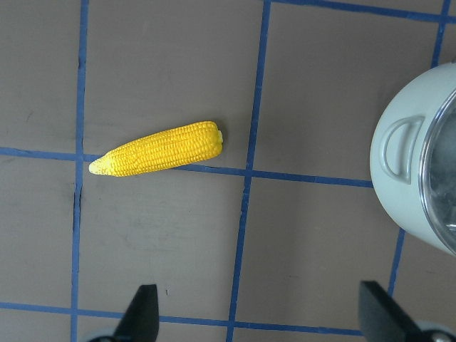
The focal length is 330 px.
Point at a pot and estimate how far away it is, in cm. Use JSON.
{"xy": [406, 178], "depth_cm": 35.3}
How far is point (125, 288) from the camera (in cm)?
49.4
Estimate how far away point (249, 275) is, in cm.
49.6
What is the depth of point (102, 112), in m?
0.454
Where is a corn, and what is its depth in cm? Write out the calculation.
Location: (160, 149)
Edge pixels: (89, 169), (222, 136)
Size in the image = sqrt((222 - 89)^2 + (169 - 136)^2) = 137 px
Real size ≈ 18.6 cm
Depth = focal length * real size / size in the image = 330 * 18.6 / 137 = 44.8 cm
